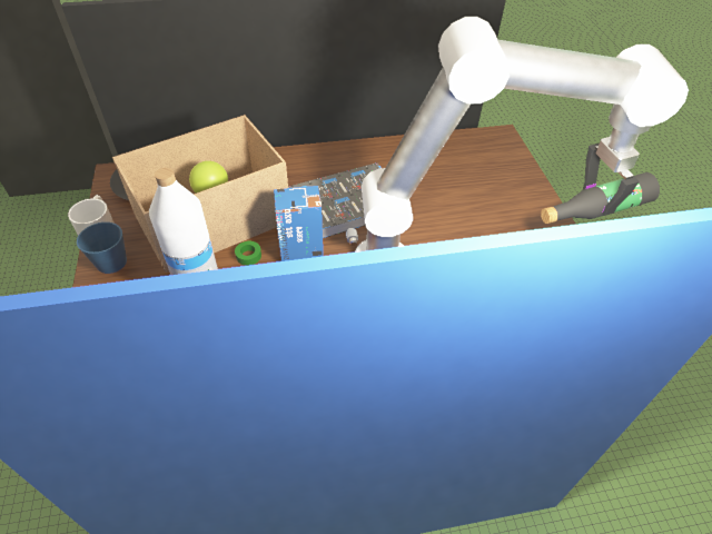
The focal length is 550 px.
Distance of the bottle at (600, 199) from the lens? roughly 104.8cm
Looking at this photo, what's the depth of the box at (299, 223)? roughly 109.0cm
What's the difference between how far the surface at (249, 166) is and how far the cup at (102, 240) is from the camera? roughly 18.2cm
Q: distance between the surface at (248, 97) and the cup at (102, 240)? roughly 64.5cm
The surface at (275, 348) — depth? roughly 71.9cm
